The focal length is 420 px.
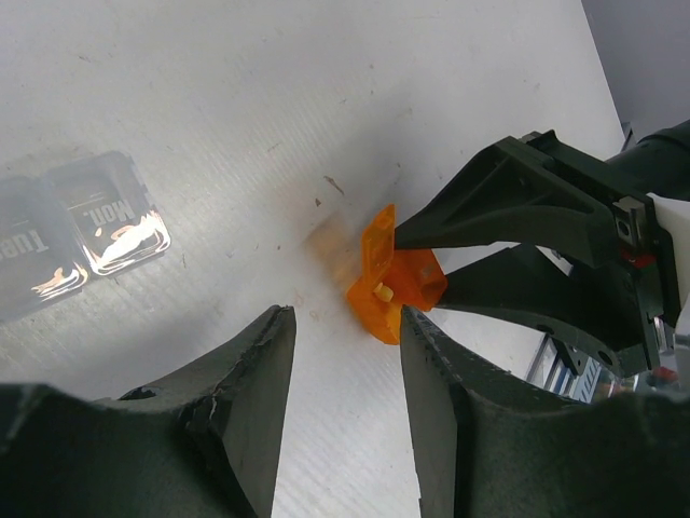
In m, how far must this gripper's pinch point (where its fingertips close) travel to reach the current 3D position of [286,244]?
0.07

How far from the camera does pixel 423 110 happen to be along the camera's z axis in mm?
291

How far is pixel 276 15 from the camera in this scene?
0.717 feet

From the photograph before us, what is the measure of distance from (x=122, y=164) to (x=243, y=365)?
9.7 centimetres

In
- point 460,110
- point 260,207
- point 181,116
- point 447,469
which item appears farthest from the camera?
point 460,110

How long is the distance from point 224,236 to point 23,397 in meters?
0.16

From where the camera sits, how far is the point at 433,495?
0.09 m

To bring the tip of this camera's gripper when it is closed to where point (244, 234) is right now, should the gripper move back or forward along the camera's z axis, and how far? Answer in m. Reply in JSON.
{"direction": "forward", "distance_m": 0.048}

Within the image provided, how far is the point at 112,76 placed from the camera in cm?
16.6

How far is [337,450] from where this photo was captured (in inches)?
8.78

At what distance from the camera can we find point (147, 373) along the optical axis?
0.544 feet

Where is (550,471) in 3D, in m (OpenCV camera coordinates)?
(0.021, 0.022, 0.044)

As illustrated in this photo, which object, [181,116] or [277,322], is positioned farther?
[181,116]

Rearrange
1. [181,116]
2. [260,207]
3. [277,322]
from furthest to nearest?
1. [260,207]
2. [181,116]
3. [277,322]

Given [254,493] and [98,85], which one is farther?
[98,85]

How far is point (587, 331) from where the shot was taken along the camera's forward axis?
7.45 inches

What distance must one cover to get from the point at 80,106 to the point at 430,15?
0.25m

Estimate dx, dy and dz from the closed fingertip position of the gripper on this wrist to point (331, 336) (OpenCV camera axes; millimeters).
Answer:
(-8, 21, 77)

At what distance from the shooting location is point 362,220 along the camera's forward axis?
247 mm

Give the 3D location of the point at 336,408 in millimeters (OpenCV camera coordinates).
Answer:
(-5, 77, 225)

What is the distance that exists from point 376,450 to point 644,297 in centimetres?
15.7

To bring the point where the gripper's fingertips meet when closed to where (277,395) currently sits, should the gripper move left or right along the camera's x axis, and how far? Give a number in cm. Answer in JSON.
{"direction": "left", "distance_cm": 1.9}

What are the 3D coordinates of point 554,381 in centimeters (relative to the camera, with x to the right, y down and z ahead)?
(19.6, 11.1, 39.4)

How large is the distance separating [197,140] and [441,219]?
126 millimetres

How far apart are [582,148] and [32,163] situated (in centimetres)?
51.1

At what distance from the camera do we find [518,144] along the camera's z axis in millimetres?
215

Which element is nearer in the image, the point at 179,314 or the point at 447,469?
the point at 447,469
